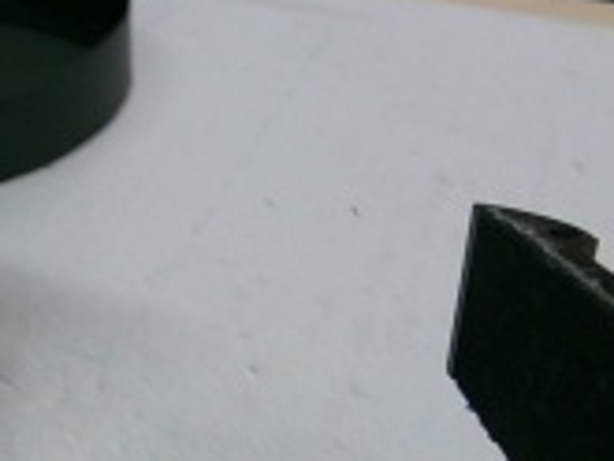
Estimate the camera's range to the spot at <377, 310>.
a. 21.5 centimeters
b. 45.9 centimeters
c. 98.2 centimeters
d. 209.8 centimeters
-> a
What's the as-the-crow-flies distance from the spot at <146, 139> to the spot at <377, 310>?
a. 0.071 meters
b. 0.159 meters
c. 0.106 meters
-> c
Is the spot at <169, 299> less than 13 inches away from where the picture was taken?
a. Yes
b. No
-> a
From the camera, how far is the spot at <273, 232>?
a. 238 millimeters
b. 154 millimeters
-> a
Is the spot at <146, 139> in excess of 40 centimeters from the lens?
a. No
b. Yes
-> a
